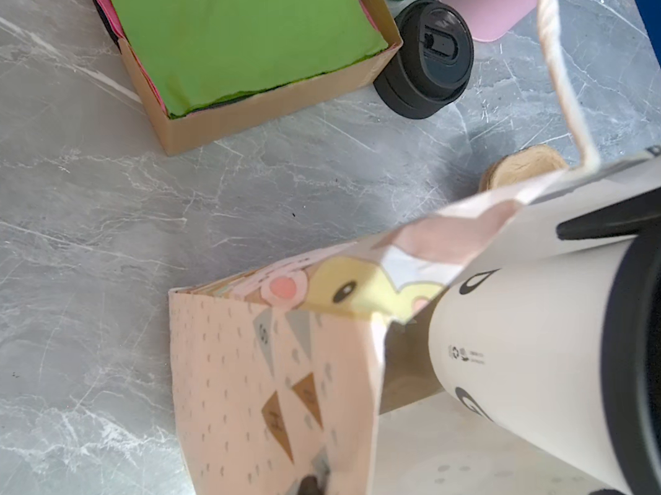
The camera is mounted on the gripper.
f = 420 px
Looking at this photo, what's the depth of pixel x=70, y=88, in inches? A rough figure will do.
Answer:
About 12 inches
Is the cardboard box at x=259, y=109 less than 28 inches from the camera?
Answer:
Yes
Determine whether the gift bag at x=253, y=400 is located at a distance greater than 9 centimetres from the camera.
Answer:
Yes
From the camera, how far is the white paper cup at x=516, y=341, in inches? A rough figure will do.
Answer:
About 6 inches
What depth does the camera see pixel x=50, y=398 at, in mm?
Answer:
About 272 millimetres
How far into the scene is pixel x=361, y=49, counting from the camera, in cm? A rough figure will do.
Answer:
About 35 centimetres
